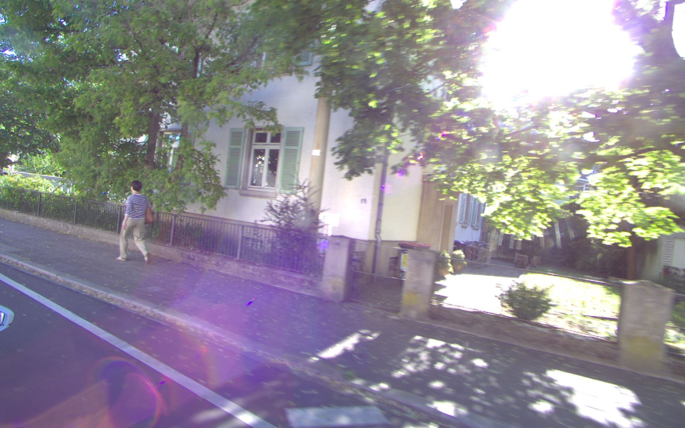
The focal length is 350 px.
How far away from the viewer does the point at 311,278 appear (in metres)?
6.66

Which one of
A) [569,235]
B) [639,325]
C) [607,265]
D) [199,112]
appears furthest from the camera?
[569,235]

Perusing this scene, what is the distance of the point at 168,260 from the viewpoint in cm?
826

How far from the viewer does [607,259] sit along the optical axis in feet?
45.4

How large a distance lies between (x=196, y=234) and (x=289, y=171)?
2.96 m

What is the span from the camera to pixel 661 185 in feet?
21.8

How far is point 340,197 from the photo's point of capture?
8.70m

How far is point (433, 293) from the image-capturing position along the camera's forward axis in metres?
5.64

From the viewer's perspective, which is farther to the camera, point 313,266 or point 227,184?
point 227,184

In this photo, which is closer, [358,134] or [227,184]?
[358,134]

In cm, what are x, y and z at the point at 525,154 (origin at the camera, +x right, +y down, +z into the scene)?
(232, -85, 449)

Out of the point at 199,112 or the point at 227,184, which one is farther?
the point at 227,184

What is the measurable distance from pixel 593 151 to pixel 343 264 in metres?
3.95

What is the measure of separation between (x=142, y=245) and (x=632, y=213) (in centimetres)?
1031

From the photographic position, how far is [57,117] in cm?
770

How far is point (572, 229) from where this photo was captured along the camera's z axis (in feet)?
66.2

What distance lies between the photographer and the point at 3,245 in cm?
779

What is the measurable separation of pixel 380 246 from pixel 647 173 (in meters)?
5.43

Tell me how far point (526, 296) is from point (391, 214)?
14.4 feet

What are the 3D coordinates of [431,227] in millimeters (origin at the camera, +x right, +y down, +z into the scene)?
(2763, 130, 11118)

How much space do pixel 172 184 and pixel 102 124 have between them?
6.18 feet

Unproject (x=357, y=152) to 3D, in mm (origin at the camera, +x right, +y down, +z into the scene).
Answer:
(190, -958, 4905)

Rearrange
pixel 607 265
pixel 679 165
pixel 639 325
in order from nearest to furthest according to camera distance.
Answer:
pixel 639 325
pixel 679 165
pixel 607 265
